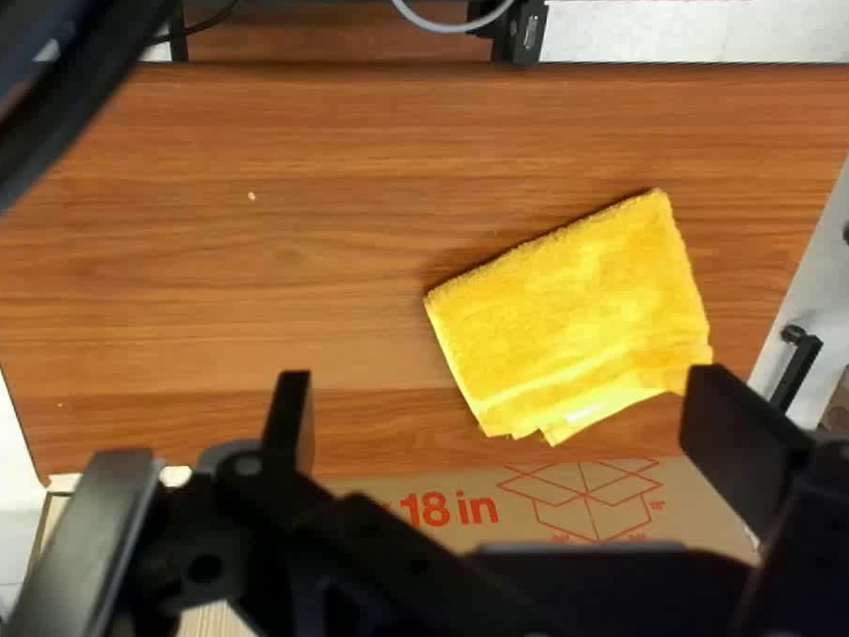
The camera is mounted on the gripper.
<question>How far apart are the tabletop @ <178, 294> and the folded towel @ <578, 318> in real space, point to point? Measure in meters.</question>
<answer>Approximately 0.291 meters.</answer>
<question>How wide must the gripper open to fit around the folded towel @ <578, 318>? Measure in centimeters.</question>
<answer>I'd say 18.6 centimeters.</answer>
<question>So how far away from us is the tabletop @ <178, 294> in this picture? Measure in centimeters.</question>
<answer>It's about 48.7 centimeters away.</answer>
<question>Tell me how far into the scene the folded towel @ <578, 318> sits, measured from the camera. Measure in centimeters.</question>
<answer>Roughly 50.7 centimeters from the viewpoint.</answer>
